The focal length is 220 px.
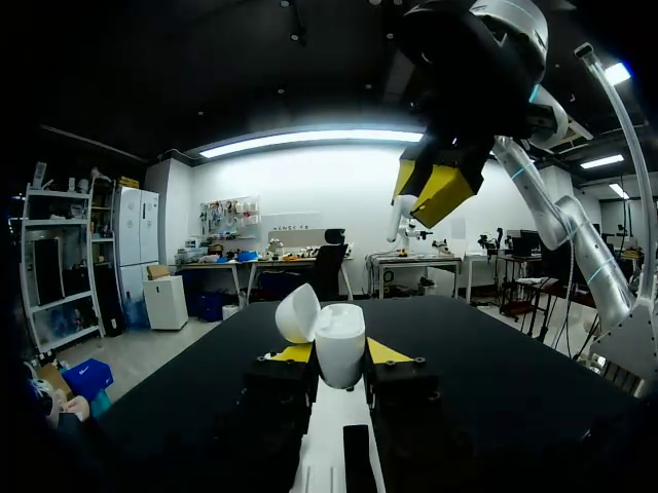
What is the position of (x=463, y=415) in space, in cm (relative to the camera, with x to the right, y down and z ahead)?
(13.6, 18.0, 17.2)

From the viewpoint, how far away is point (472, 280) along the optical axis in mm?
3214

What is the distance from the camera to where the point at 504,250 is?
2.532 meters

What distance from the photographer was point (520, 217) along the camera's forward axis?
120.37 inches

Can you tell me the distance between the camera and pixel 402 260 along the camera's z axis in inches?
89.31

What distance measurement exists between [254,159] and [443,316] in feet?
11.806

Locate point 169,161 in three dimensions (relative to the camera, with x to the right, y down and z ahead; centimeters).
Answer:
(-287.2, -159.2, 241.9)

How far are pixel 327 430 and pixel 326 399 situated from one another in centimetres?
5.5

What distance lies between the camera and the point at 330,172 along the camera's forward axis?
311.3cm

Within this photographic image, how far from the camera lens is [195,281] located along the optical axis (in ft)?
9.060

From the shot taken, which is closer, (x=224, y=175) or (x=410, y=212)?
(x=410, y=212)

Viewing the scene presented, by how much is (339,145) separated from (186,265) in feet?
9.800

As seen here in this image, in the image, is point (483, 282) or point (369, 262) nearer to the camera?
point (369, 262)

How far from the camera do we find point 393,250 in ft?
9.958

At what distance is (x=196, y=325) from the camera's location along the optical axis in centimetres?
217.5

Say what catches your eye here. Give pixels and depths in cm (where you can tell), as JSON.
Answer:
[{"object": "open case", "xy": [339, 354], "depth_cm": 8.8}, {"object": "lid", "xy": [299, 313]}]

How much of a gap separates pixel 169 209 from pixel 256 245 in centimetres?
167.8
